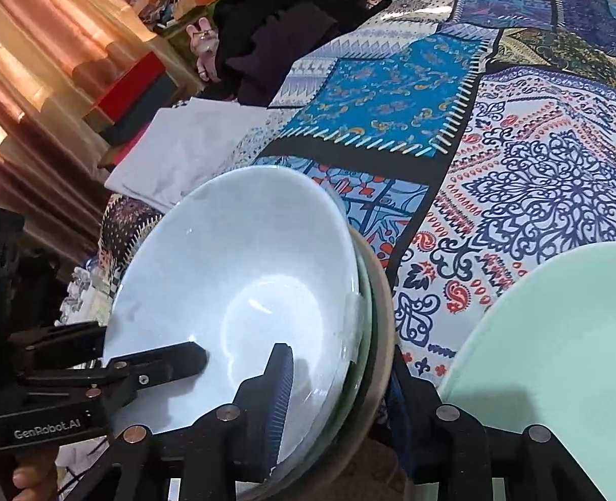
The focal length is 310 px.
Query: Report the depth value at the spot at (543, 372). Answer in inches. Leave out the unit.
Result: 3.5
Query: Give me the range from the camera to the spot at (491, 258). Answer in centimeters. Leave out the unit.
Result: 13.6
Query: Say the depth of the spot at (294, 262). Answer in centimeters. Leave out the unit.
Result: 14.8
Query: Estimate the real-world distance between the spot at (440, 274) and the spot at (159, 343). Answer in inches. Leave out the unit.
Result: 6.2
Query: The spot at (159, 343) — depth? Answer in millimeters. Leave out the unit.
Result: 157
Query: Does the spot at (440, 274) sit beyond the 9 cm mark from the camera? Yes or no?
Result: yes
